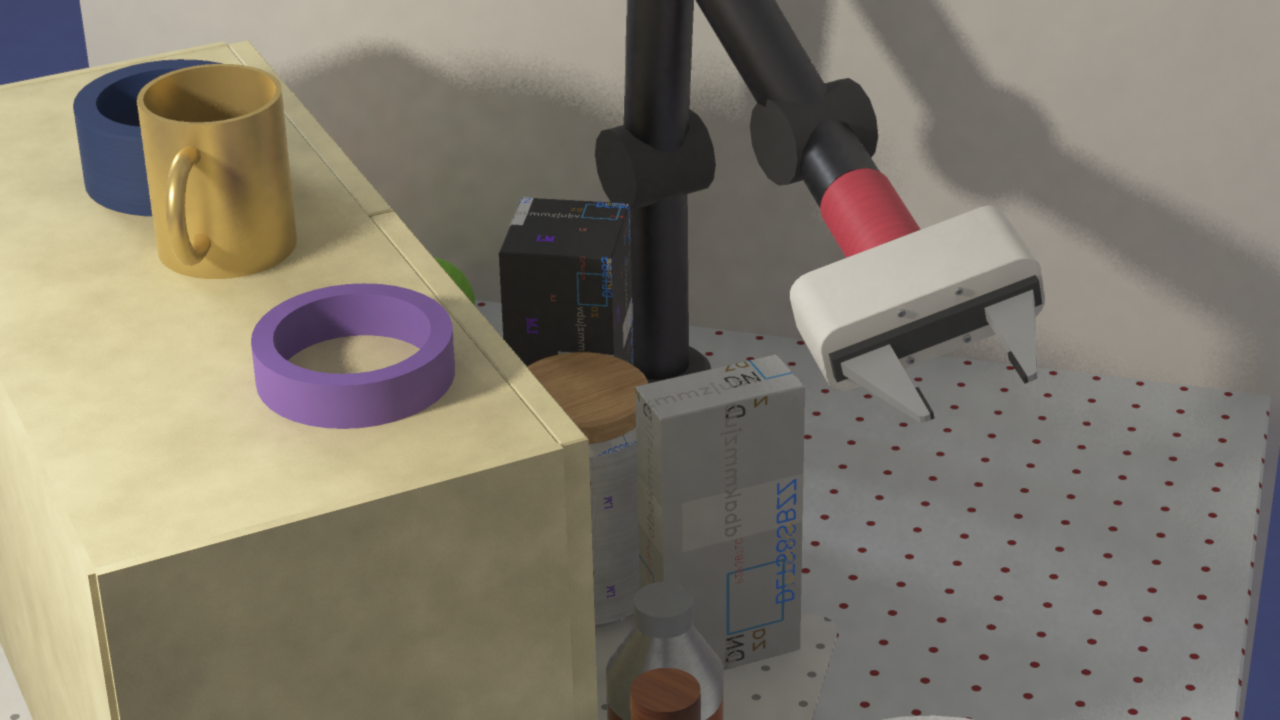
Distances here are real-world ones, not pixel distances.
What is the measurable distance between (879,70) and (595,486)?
38.9cm

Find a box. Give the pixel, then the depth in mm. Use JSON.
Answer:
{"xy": [726, 502], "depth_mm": 1391}

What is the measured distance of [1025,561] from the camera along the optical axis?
1542mm

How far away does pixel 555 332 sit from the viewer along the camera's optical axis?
1491mm

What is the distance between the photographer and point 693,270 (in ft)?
5.804

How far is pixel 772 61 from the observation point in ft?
4.912

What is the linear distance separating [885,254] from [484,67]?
1.425 feet

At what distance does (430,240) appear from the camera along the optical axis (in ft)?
5.952

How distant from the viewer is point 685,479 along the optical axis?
4.501 ft

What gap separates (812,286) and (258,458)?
366 millimetres

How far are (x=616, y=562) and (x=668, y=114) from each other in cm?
28.9

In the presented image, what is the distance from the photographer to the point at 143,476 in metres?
1.154

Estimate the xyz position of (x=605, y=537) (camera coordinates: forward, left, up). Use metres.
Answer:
(1.451, 0.020, -0.102)

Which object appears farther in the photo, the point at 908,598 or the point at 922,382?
the point at 922,382

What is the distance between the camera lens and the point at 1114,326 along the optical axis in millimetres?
1704

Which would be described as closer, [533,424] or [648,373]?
[533,424]

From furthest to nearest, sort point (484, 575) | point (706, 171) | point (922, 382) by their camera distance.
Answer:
point (922, 382) > point (706, 171) > point (484, 575)

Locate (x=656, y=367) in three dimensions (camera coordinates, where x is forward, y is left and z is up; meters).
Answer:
(1.659, -0.011, -0.005)
